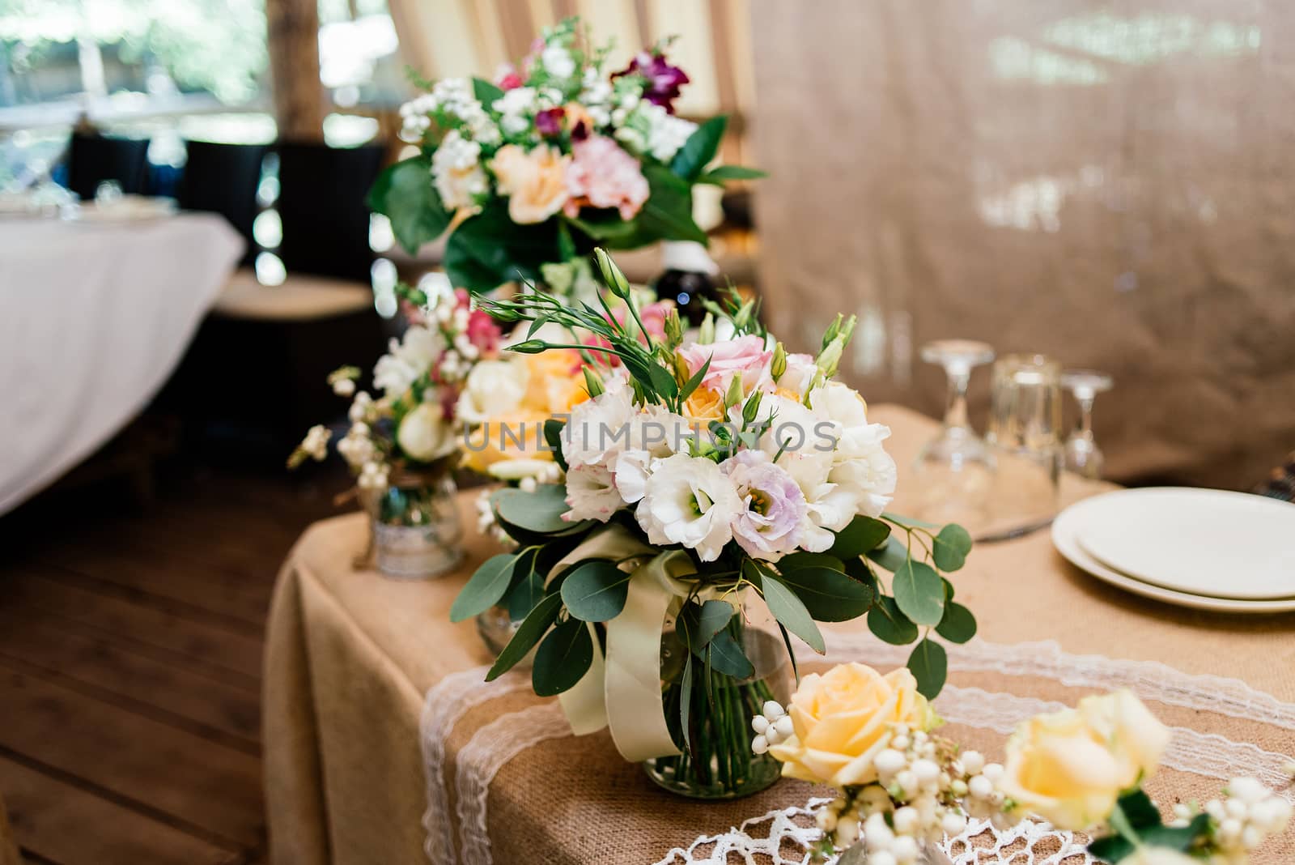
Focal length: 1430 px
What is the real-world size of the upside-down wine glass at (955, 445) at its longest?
7.0 inches
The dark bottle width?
3.4 inches
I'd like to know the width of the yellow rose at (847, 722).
3.3 inches
